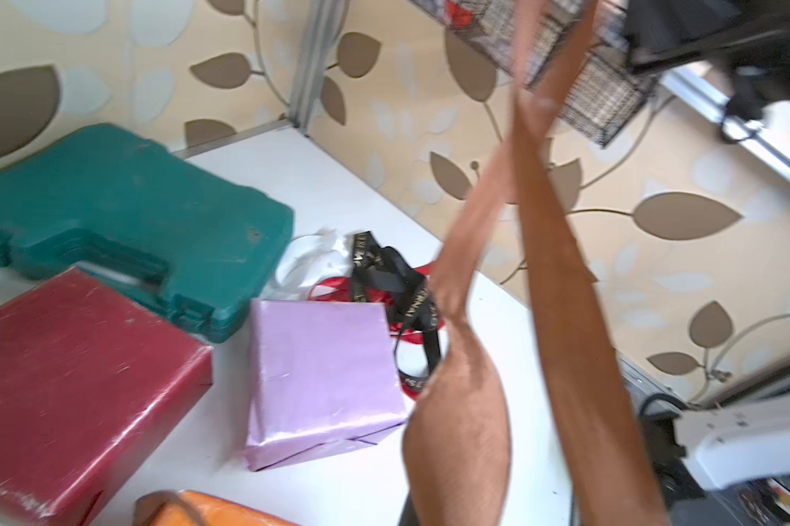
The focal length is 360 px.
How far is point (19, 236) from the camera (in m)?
0.316
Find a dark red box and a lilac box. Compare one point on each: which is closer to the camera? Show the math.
Dark red box: at (66, 381), depth ≈ 25.3 cm
Lilac box: at (328, 406), depth ≈ 32.5 cm
Comparison: 25.3 < 32.5
Answer: dark red box
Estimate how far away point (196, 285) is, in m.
0.362
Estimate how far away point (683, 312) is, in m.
0.676
